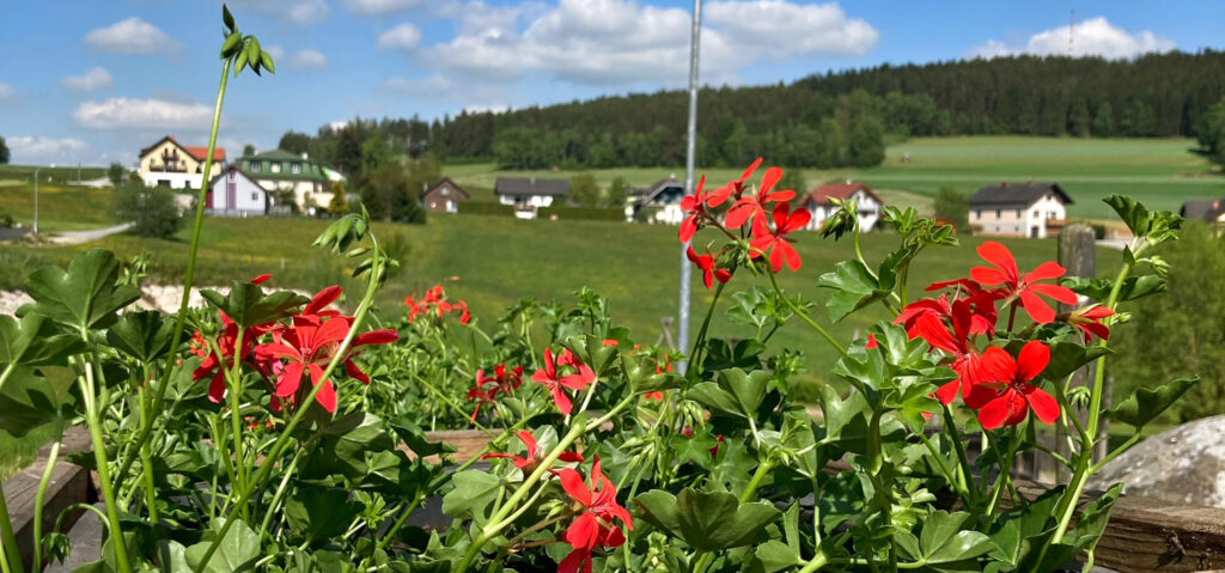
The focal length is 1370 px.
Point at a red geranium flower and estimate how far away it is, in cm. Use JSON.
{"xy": [316, 355], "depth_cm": 78.7}
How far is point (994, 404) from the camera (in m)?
0.76
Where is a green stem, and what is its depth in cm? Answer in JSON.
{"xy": [186, 276], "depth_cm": 76.6}
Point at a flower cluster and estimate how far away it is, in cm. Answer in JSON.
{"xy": [979, 322], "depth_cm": 78.5}
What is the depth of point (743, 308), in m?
1.06
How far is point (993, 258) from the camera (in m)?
0.80
